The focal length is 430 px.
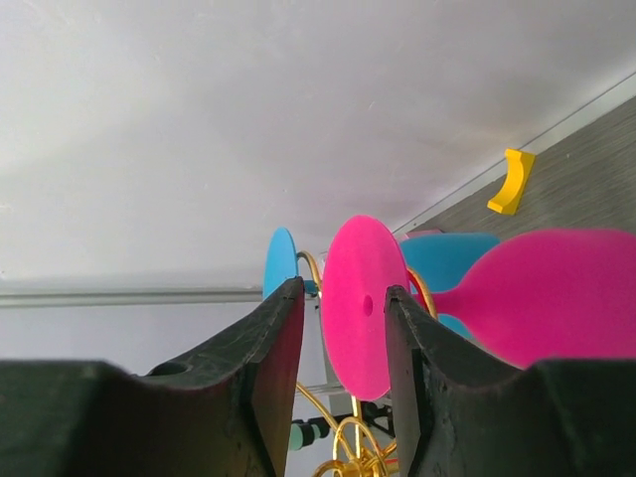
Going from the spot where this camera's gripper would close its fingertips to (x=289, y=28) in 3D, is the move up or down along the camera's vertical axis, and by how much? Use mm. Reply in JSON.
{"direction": "up", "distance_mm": 175}

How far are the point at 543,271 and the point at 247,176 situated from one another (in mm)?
391

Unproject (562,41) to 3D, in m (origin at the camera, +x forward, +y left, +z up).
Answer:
(0.355, -0.213, 0.172)

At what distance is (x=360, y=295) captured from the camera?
18.0cm

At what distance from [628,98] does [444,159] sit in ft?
0.665

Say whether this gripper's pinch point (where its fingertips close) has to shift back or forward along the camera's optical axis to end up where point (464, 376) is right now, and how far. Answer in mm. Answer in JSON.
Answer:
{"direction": "back", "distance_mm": 82}

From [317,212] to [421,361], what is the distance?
0.571 metres

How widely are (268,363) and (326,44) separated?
1.029ft

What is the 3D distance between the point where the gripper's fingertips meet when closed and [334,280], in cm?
4.6

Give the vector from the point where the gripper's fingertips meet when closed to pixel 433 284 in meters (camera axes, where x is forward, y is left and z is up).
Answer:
(0.145, -0.072, -0.015)

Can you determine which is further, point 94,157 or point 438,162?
point 438,162

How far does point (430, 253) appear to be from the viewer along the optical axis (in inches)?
12.10

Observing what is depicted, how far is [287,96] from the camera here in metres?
0.398

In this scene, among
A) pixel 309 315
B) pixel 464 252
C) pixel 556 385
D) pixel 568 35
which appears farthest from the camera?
pixel 309 315

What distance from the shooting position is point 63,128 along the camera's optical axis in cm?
41.3

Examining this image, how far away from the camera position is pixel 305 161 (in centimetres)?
50.8

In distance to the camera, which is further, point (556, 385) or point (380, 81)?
point (380, 81)

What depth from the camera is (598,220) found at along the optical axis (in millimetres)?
417

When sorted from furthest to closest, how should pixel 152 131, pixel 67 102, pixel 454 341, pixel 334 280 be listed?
pixel 152 131
pixel 67 102
pixel 334 280
pixel 454 341

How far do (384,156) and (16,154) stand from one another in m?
0.384

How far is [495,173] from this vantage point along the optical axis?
1.787ft

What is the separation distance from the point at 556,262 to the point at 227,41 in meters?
0.277

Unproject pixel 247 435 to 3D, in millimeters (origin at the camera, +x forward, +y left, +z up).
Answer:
(69, 11, -31)

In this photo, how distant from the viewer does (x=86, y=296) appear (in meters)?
0.868

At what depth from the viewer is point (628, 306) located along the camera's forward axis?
198 mm

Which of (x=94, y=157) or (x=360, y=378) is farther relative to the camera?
(x=94, y=157)

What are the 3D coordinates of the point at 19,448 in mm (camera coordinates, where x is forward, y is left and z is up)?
(32, 21, -15)
